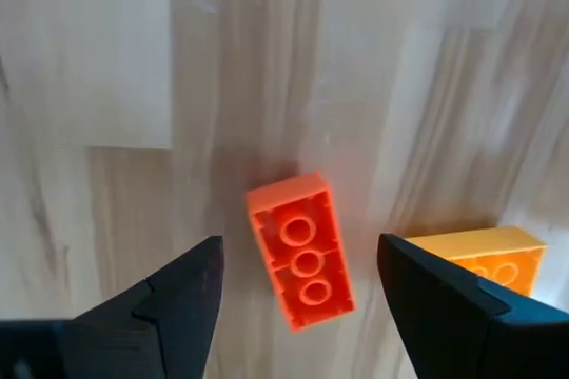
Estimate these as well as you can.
[request] As the camera sees it, on which side, left or right, is the orange-yellow block seen at <498, 252> free to be touched without a sideways swipe also catching the red block seen at <292, 216>?
Options: left | right
[reply] right
[request] Wedging a spacer between the red block seen at <292, 216> and the orange-yellow block seen at <498, 252>, should it be placed just left or right of the orange-yellow block seen at <498, 252> in the image?
Options: left | right
[reply] left
